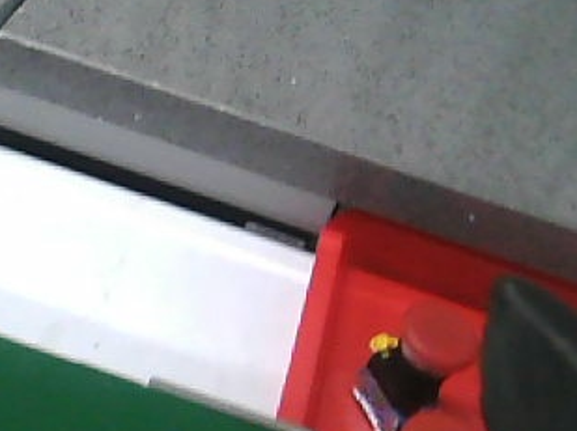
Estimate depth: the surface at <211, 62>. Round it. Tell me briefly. Depth: 0.53 m.
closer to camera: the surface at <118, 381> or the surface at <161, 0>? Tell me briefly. Going with the surface at <118, 381>.
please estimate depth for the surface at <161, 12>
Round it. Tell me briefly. Roughly 0.56 m.
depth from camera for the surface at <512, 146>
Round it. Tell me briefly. 0.56 m, roughly.
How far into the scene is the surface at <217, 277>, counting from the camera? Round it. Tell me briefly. Close to 0.55 m.
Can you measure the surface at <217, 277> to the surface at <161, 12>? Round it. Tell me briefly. Best guess: 0.17 m.
